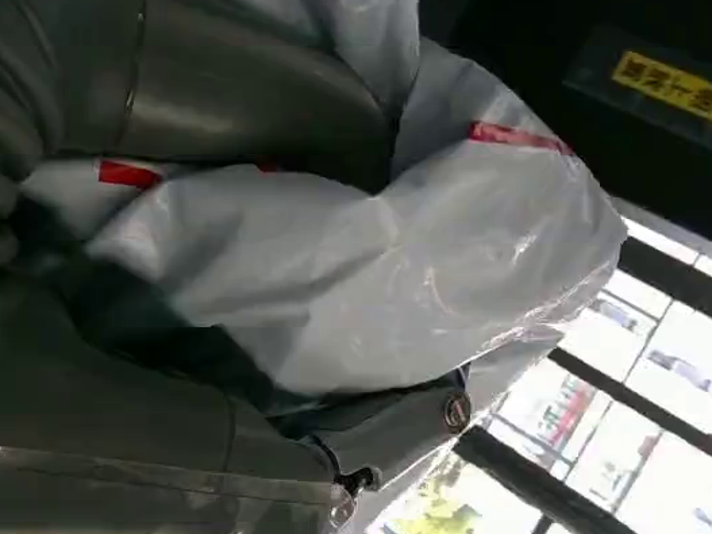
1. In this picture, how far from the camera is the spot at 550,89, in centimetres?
39.2cm, roughly.
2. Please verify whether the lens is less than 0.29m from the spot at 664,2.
no
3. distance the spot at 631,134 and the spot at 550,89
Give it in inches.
About 2.5in.
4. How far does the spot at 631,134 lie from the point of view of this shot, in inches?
It's roughly 14.2in from the lens.
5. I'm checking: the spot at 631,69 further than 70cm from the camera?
no
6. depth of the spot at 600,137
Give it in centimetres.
Approximately 37.0cm.
